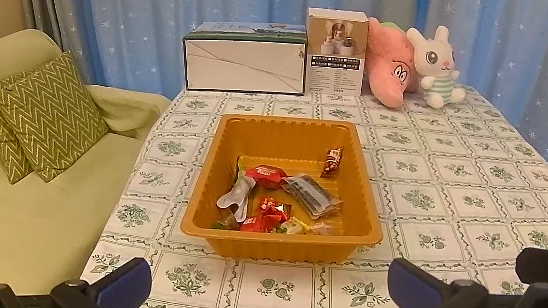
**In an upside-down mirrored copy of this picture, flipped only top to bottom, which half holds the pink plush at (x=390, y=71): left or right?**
right

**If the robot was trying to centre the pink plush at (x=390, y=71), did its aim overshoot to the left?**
yes

